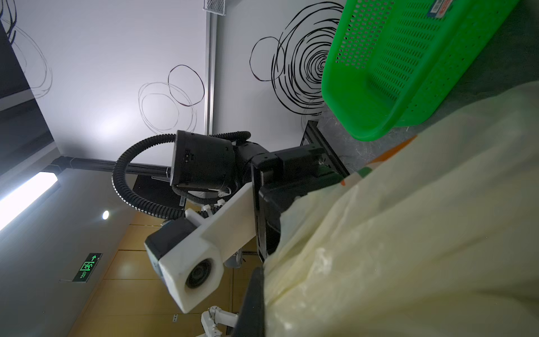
* **hand-frame displacement to the basket located at x=407, y=46:** 25.5 centimeters right, then 12.0 centimeters up, then 33.3 centimeters forward
